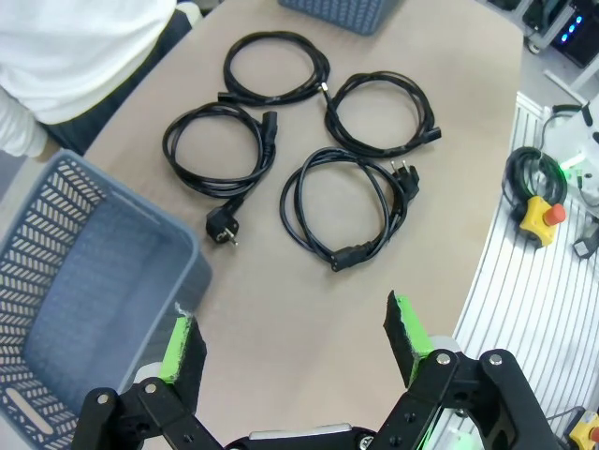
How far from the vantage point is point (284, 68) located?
0.51m

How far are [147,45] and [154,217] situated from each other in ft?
1.11

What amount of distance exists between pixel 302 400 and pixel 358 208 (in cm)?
25.7

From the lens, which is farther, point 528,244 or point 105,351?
point 528,244

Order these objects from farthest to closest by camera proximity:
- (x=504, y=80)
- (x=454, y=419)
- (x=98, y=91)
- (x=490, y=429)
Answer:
(x=504, y=80) > (x=454, y=419) > (x=98, y=91) > (x=490, y=429)

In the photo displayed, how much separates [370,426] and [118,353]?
1.087ft

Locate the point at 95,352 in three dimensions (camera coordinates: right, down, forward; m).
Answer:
(-0.270, 0.161, 0.369)

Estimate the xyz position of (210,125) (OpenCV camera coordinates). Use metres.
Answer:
(-0.135, -0.154, 0.473)

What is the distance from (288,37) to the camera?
52.0 cm

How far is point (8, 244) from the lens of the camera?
0.28m

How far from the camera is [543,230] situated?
0.56 metres

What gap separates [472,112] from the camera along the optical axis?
0.51 m

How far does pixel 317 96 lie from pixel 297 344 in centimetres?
36.1

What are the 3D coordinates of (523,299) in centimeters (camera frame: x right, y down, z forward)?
(44.7, 14.0, 57.4)

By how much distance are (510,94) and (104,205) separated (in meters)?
0.73

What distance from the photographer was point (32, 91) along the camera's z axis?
15.14 inches

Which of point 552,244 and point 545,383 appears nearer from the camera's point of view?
point 545,383

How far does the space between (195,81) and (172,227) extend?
0.30m

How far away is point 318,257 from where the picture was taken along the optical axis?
0.43 m

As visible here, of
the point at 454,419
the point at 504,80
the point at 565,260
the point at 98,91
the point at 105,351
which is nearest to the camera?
the point at 105,351

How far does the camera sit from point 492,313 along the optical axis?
0.56 m

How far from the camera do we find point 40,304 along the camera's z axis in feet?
1.22
